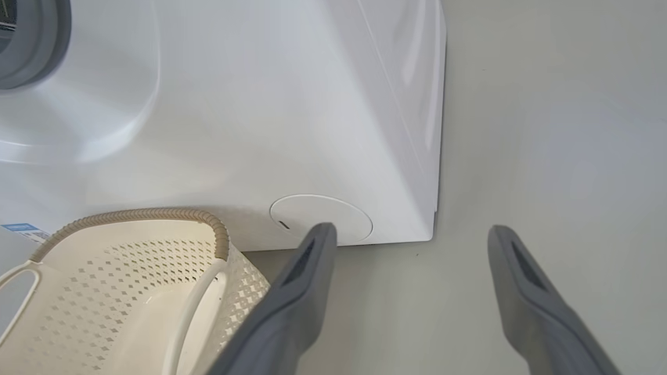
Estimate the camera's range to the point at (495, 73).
52.7 cm

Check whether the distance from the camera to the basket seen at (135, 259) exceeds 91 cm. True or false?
False

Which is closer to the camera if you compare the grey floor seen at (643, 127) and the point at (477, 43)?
The grey floor seen at (643, 127)

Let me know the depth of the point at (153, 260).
51.7 cm

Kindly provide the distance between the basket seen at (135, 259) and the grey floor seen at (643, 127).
63.6 cm

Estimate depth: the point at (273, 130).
29.5 cm

